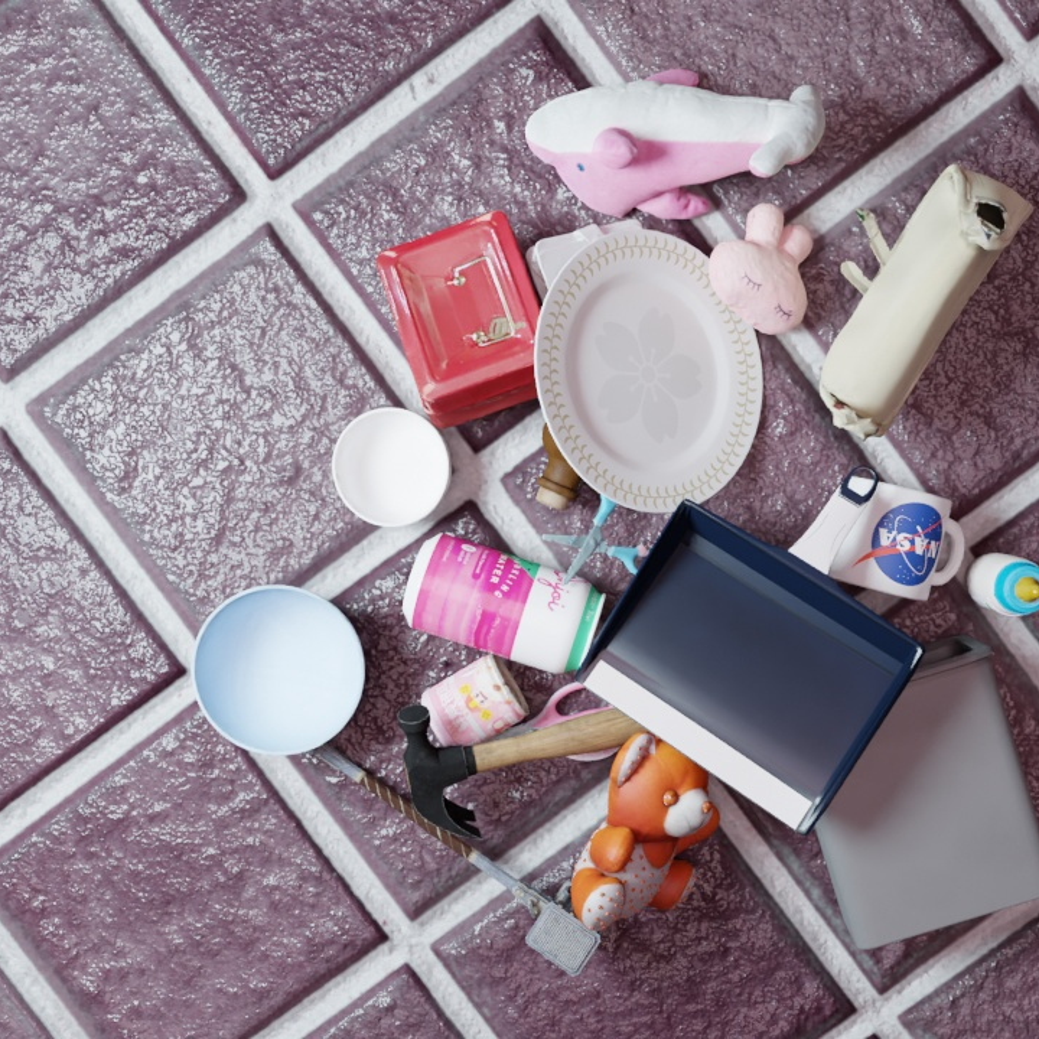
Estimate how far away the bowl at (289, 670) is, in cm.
118.2
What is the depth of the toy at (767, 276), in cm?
116.7
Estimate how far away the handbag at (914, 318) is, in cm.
111.8
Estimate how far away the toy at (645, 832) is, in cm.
114.5
